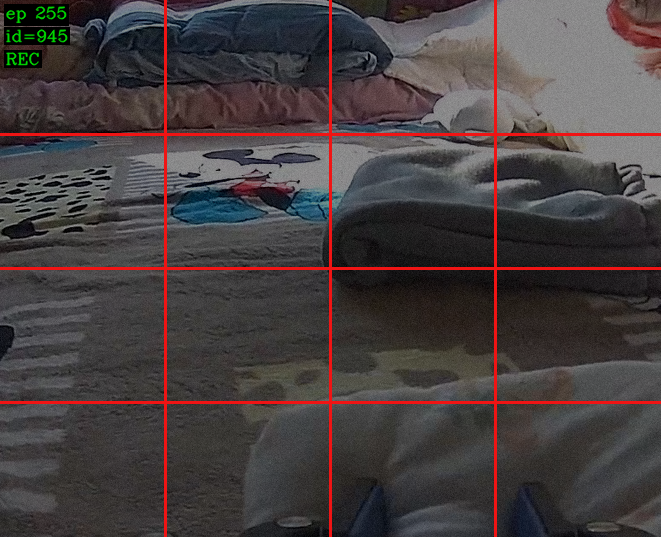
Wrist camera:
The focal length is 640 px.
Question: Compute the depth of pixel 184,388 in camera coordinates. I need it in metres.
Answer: approximately 0.279 metres

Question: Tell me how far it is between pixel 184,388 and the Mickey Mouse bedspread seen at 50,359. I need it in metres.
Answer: approximately 0.081 metres

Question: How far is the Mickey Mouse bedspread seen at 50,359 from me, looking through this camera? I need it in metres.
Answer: approximately 0.300 metres

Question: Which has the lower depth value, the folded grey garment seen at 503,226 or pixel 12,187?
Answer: the folded grey garment seen at 503,226

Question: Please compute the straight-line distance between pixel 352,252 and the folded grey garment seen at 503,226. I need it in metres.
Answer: approximately 0.091 metres

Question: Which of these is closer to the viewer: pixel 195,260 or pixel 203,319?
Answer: pixel 203,319

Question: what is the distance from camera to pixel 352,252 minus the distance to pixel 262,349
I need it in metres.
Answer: approximately 0.054 metres

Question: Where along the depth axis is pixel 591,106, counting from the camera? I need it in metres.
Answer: approximately 0.892 metres

